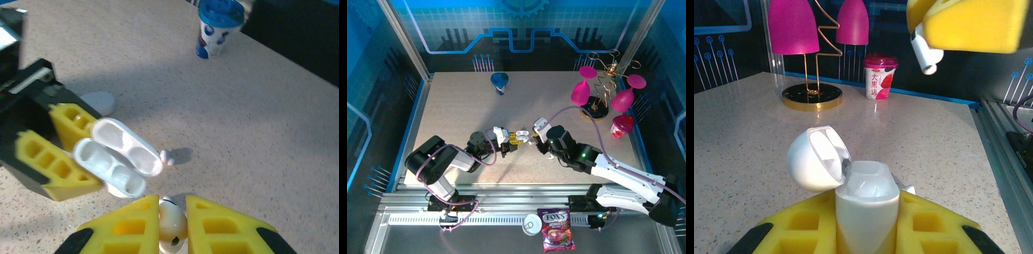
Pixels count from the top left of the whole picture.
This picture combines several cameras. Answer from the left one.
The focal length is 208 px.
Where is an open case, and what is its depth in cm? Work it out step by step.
Position in the image: (115, 159)
Opposite edges: (92, 136), (146, 182)
Apparent span = √((146 - 92)² + (182 - 136)²) = 71 px
Real span ≈ 5.4 cm
Depth = focal length · real span / apparent span = 208 · 5.4 / 71 = 15.8 cm
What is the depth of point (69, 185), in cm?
14.0
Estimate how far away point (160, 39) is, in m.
0.504
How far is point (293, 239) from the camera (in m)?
0.295
